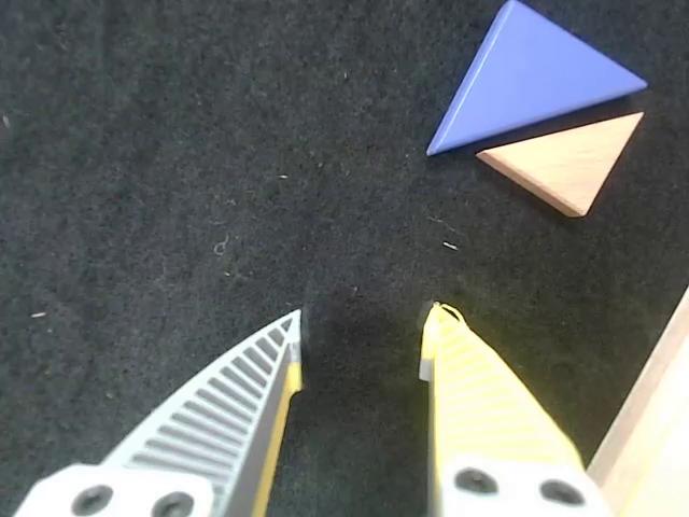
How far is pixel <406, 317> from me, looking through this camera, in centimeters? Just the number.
14.4
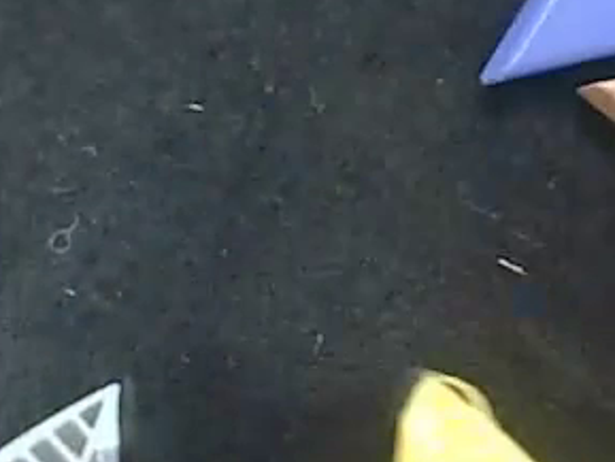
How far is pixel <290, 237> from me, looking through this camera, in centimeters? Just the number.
14.2
